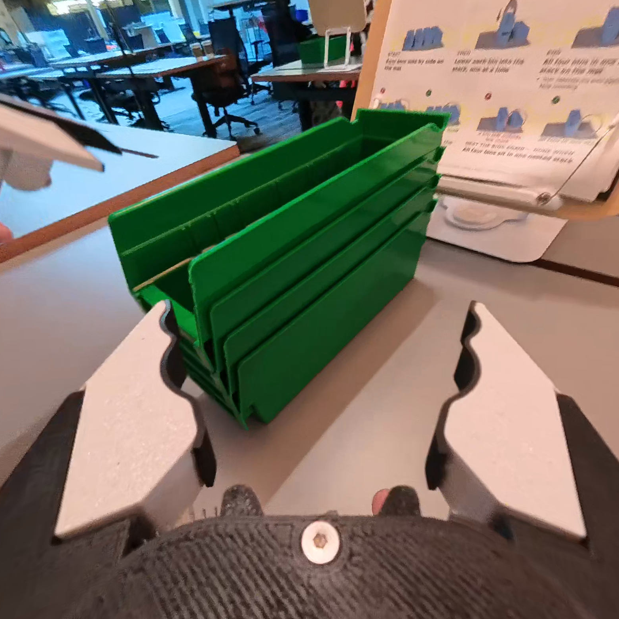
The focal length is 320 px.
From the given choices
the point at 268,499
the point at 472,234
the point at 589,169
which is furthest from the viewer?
the point at 472,234

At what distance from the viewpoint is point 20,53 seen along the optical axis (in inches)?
200.72

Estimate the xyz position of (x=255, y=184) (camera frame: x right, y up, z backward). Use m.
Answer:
(-0.046, 0.108, -0.283)

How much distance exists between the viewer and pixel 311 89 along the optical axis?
1957mm

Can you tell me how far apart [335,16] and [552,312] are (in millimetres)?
1997

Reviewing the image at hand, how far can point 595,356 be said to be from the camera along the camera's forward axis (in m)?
0.291

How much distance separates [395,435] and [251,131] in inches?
175.70

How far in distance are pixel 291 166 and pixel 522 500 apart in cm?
30.5

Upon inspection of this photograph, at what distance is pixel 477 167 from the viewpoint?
34.8 centimetres

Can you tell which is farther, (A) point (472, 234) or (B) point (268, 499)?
(A) point (472, 234)

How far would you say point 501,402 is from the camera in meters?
0.076

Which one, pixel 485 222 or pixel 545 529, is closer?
pixel 545 529

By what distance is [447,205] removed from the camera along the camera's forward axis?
1.715 ft

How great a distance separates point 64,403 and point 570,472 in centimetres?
11.3

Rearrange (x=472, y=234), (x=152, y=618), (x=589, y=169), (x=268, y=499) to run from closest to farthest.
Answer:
(x=152, y=618) → (x=268, y=499) → (x=589, y=169) → (x=472, y=234)

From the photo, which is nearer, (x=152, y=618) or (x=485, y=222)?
(x=152, y=618)

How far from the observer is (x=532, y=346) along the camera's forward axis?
1.016 feet

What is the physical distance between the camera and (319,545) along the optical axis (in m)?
0.052

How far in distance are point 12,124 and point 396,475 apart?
12.14 inches

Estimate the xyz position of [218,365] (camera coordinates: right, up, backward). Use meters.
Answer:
(-0.057, -0.036, -0.202)

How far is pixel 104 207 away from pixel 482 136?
28.25 inches

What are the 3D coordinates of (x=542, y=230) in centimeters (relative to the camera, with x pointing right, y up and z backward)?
(33.0, 11.0, -44.3)

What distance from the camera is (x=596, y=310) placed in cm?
33.1
